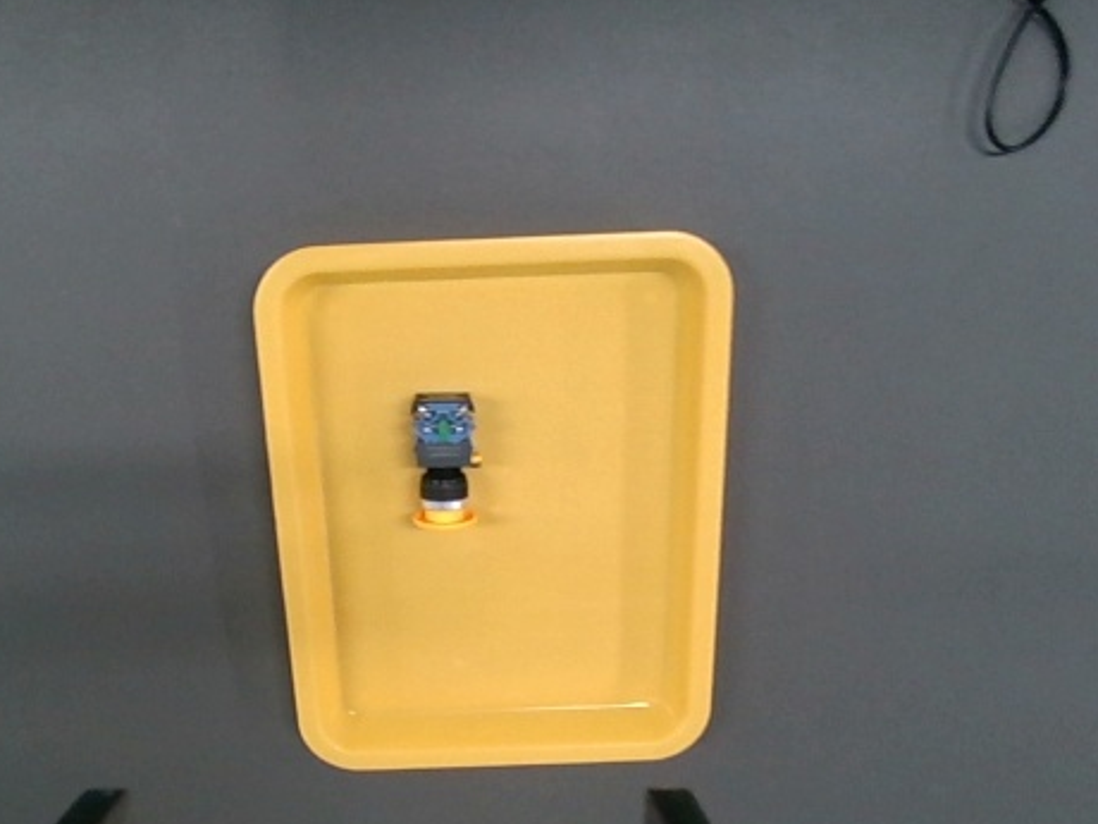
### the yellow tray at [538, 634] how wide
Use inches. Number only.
10.4

